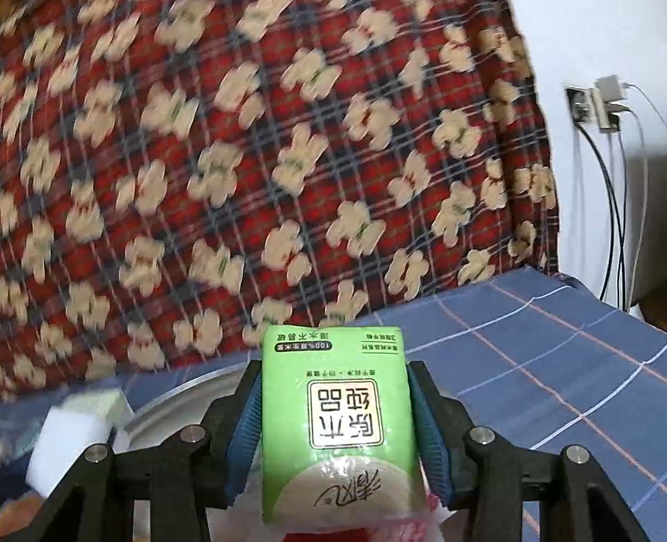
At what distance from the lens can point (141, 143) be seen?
1.132ft

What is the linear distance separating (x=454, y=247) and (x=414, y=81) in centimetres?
24.2

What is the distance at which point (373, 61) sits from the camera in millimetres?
381

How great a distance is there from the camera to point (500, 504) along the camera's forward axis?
48 millimetres

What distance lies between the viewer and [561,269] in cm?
53.6

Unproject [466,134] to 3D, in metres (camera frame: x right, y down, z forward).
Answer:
(0.189, -0.196, 0.430)

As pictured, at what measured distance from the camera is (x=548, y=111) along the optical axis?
18.07 inches

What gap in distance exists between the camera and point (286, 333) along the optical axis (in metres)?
0.109

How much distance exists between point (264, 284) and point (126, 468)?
1.252 feet

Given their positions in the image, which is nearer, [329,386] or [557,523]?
[557,523]

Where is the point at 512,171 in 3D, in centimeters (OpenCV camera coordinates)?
(26.9, -15.1, 44.5)

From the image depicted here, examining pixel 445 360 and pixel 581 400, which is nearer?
pixel 581 400

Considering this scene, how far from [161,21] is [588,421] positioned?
602 millimetres

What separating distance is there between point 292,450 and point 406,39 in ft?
1.562

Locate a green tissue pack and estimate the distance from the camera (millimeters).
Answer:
(337, 419), 92 millimeters

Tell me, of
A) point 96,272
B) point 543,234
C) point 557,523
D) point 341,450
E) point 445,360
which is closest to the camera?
point 557,523

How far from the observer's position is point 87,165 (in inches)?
12.89

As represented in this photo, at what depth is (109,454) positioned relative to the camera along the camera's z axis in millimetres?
60
